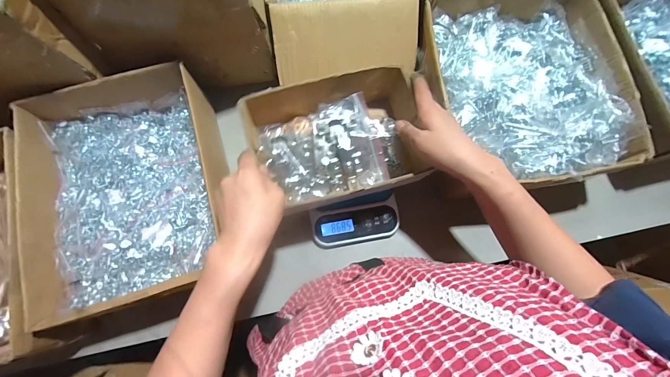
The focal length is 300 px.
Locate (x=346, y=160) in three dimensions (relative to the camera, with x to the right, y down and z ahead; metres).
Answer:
(0.017, -0.041, 0.428)

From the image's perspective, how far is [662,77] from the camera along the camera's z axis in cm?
44.4

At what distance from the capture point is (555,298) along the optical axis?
0.208 meters

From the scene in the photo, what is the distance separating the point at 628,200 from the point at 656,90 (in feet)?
0.630

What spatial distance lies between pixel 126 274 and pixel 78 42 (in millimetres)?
322

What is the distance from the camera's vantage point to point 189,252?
428mm

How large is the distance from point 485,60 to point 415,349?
45.1 centimetres

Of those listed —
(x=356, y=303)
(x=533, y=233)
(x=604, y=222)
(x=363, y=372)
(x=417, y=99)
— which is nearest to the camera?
(x=363, y=372)

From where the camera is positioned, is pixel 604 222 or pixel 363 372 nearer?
pixel 363 372

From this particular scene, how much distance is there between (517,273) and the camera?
0.243 meters

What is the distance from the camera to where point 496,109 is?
420 mm

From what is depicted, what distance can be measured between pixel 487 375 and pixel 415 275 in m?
0.114

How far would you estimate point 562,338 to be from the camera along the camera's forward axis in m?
0.168

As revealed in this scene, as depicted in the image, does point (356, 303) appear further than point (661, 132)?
No

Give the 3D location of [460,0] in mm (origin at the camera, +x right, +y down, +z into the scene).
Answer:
(207, -308, 485)

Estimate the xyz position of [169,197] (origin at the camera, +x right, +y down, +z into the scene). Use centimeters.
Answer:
(-25.5, 1.4, 45.7)

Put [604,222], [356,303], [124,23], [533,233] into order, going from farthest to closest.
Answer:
[604,222]
[124,23]
[533,233]
[356,303]

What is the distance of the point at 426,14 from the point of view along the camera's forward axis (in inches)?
18.19

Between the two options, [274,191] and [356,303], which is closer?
[356,303]

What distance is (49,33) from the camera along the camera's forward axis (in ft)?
1.172

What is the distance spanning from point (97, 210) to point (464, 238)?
1.846ft

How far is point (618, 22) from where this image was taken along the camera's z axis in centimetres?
44.1

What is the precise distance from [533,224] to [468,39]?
321mm
